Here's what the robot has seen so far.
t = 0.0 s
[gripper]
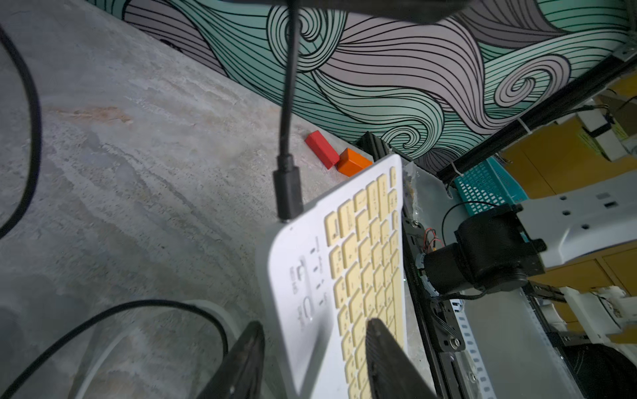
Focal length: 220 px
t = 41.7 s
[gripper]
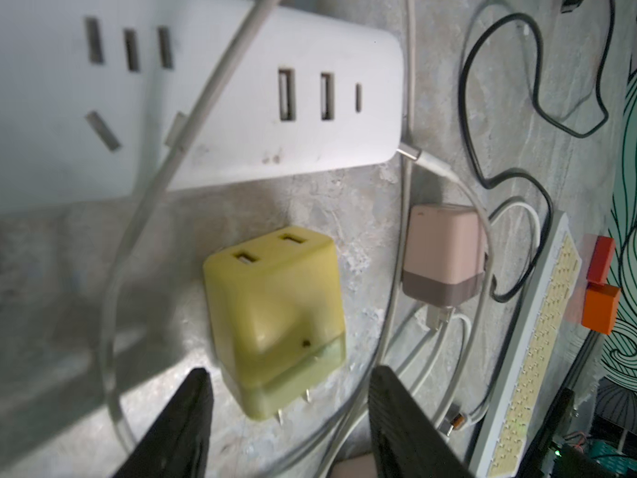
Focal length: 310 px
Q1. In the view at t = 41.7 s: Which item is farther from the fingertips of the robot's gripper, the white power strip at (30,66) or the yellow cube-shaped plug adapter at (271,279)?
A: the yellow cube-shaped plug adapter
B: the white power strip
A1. B: the white power strip

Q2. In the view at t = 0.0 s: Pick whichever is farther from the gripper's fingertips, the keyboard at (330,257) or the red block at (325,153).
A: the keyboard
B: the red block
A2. B: the red block

